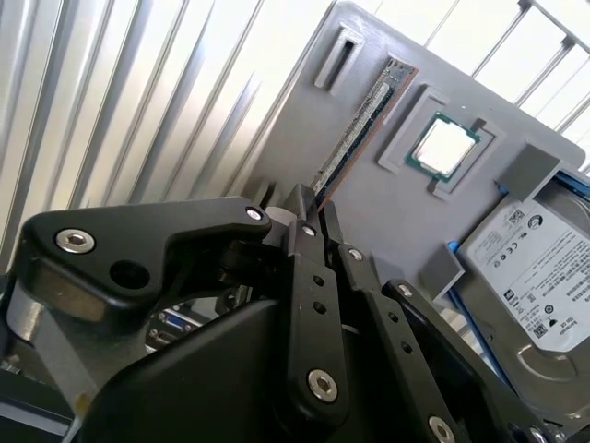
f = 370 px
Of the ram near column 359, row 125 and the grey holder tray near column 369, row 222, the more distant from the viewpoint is the grey holder tray.
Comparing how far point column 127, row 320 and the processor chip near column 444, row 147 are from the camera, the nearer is point column 127, row 320.
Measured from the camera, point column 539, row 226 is 22.5cm away.
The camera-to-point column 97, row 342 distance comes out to 6.3cm.
